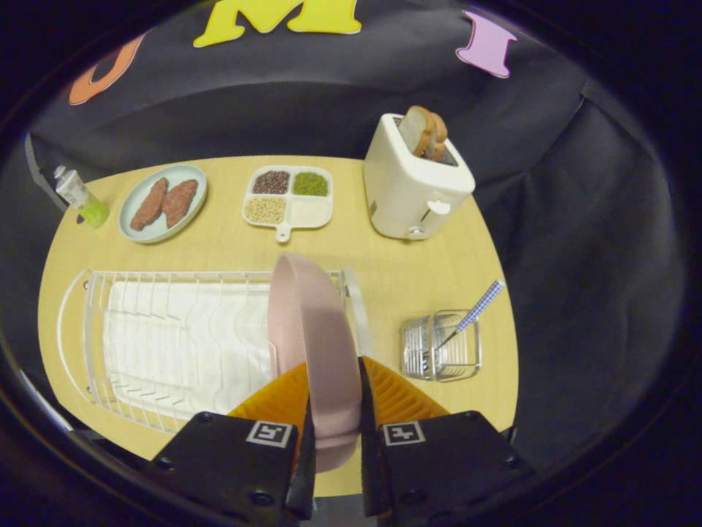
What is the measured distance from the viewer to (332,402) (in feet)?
0.275

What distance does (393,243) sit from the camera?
41.4 cm

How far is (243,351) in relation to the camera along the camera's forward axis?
10.79 inches

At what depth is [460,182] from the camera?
0.954 ft

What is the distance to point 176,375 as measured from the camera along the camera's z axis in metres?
0.227

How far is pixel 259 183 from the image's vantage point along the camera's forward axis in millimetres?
405

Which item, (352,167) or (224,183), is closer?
(224,183)

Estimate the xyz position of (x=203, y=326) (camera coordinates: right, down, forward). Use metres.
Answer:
(-0.208, 0.101, 0.275)

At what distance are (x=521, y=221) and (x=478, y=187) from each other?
21.9cm

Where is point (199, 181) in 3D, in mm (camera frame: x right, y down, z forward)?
(-296, -191, 369)

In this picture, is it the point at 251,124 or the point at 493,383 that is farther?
the point at 251,124

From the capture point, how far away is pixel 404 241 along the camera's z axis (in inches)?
16.56

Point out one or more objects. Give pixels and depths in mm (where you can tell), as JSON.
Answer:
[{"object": "table", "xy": [231, 249], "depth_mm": 347}, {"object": "pink plate", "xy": [311, 344]}, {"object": "spoon", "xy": [472, 315], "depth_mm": 245}, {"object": "green cap", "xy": [96, 214]}, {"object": "small wire basket", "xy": [447, 350]}, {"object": "pale green oval plate", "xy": [196, 180], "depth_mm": 370}]

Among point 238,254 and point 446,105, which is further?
point 446,105

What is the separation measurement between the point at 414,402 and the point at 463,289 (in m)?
0.361

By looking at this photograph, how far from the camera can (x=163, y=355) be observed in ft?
0.769

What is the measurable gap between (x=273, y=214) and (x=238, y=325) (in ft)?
0.703

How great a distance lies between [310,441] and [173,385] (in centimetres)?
31.4
